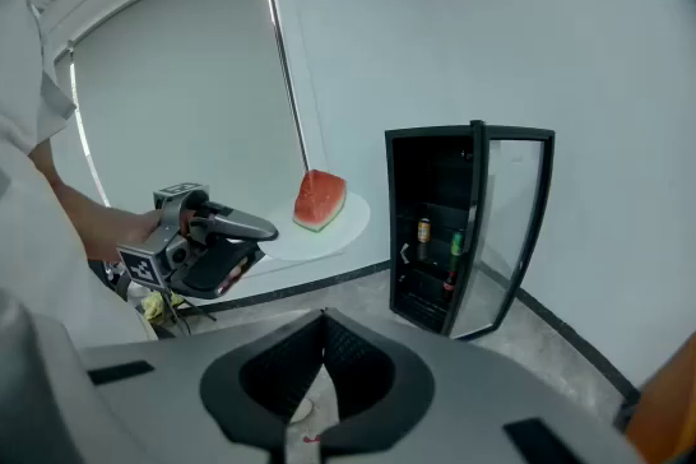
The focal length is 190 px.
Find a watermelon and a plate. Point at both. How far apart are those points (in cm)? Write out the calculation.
Watermelon: pixel (323, 191), depth ≈ 22.8 cm
Plate: pixel (297, 244), depth ≈ 21.6 cm
Offset across the image ≈ 6.7 cm
Depth offset = 22.8 − 21.6 = 1.2 cm
Distance = √(offset across the image² + depth offset²) = √(6.7² + 1.2²) = 6.8 cm
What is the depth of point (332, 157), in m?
1.137
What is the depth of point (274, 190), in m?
1.238
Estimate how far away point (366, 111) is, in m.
1.072
